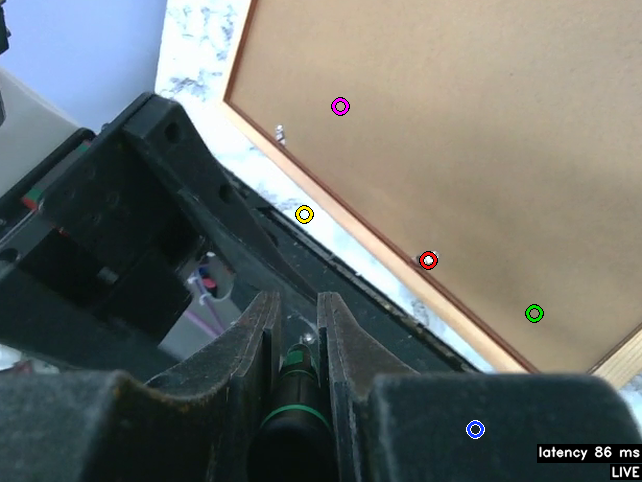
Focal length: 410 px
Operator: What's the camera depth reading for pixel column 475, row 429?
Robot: roughly 1.2 in
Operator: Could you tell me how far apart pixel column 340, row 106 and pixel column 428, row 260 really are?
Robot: roughly 5.9 in
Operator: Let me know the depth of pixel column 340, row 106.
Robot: roughly 13.7 in
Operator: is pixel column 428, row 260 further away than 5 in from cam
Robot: yes
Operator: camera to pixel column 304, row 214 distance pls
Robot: roughly 15.7 in
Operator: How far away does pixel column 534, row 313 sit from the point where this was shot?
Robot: roughly 9.8 in
